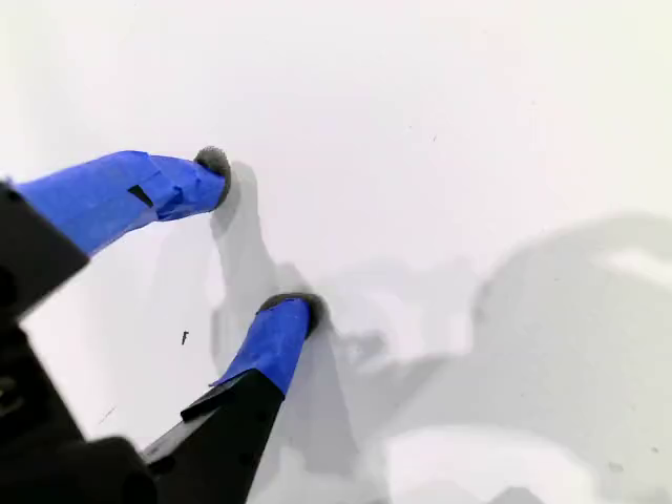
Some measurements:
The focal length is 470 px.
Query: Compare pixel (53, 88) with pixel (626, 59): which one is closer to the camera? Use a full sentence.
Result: Of pixel (53, 88) and pixel (626, 59), nearest the camera position is pixel (626, 59).
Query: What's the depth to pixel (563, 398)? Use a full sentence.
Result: The z-distance from the camera to pixel (563, 398) is 12.6 cm.
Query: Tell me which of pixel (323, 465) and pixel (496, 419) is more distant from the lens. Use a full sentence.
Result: Of pixel (323, 465) and pixel (496, 419), the more remote from the camera is pixel (323, 465).
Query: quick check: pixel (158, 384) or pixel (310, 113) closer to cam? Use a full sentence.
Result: Comparing how far pixel (158, 384) and pixel (310, 113) are from the camera, the nearer is pixel (310, 113).
